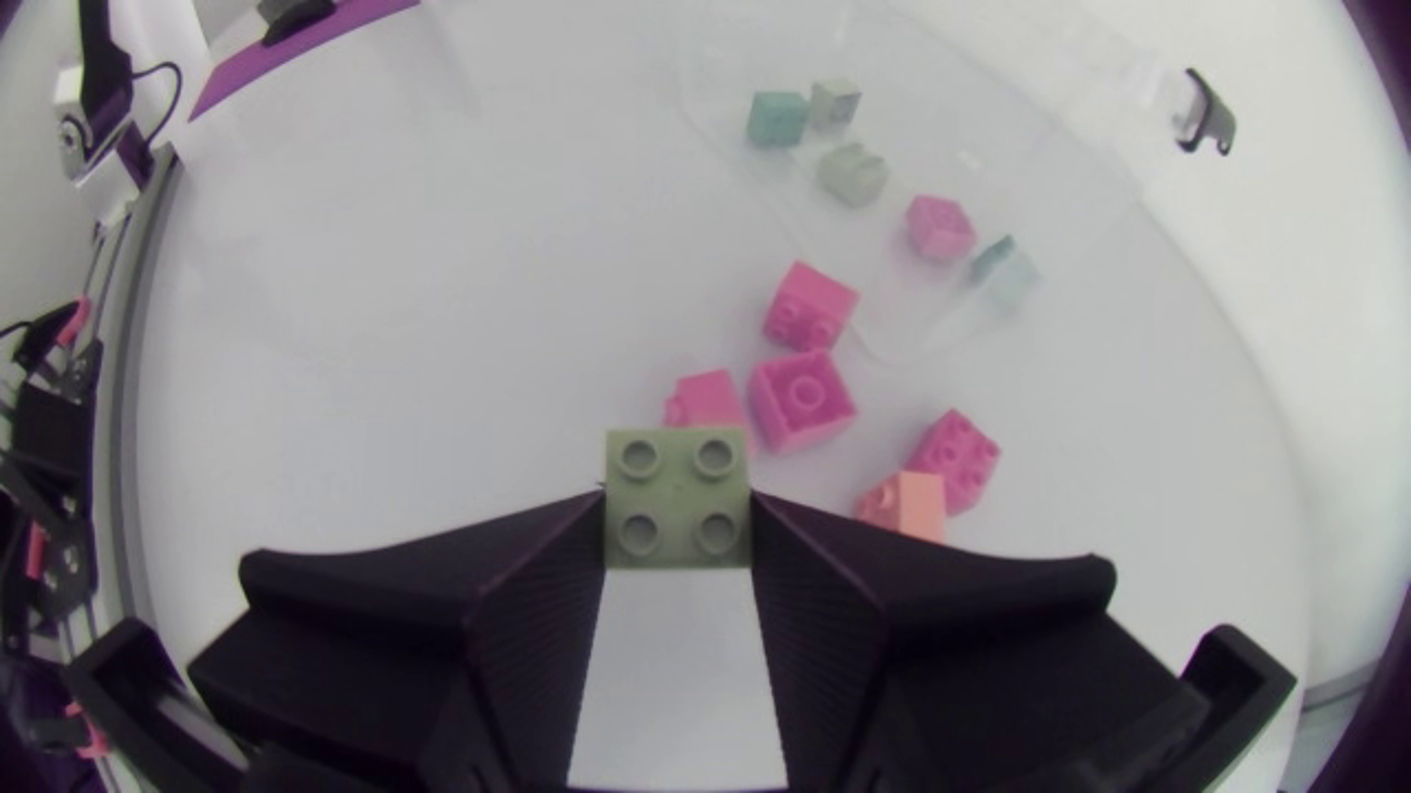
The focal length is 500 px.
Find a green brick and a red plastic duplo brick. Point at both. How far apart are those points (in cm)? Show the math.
Green brick: at (677, 470), depth ~ 10.0 cm
Red plastic duplo brick: at (957, 454), depth ~ 17.7 cm
Offset across the image ~ 11.1 cm
Depth offset = 17.7 - 10.0 = 7.7 cm
Straight-line distance = sqrt(offset across the image**2 + depth offset**2) = sqrt(11.1**2 + 7.7**2) = 13.5 cm
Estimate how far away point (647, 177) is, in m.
0.270
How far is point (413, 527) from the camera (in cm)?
16.5
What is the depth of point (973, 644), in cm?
3.8
